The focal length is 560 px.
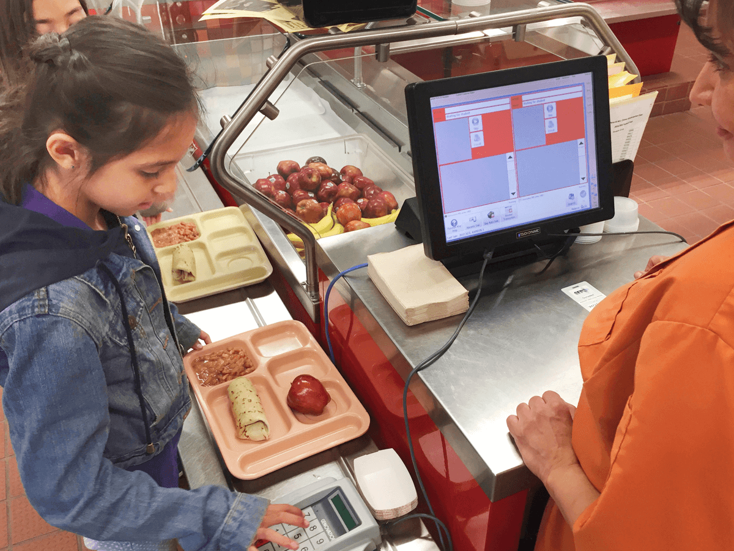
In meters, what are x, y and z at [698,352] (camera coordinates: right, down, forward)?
(0.36, 0.08, 0.60)

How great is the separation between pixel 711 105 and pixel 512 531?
0.82 meters

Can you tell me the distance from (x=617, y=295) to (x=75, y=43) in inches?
36.3

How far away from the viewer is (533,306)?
4.11 feet

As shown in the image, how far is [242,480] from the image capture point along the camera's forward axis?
128 cm

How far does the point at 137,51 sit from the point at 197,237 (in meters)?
1.12

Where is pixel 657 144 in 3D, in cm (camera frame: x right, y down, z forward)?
(250, -112, 477)

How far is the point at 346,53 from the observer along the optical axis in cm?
204

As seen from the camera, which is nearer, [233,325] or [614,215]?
[614,215]

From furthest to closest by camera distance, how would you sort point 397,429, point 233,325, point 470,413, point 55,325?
point 233,325, point 397,429, point 470,413, point 55,325

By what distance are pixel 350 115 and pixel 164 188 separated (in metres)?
1.33

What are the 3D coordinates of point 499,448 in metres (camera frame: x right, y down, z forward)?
(0.23, 0.30, 0.96)

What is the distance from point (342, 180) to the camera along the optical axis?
208cm

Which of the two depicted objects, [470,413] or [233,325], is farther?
[233,325]

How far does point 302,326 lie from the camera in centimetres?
163

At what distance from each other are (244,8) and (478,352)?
1.04 m

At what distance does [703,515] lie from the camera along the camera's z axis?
0.64m

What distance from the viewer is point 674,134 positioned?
4.91 meters

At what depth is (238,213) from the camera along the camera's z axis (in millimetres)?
2061

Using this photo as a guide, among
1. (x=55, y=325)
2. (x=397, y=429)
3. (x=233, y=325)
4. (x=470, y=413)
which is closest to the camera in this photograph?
(x=55, y=325)

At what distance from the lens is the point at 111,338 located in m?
0.98

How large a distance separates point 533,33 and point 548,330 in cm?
107
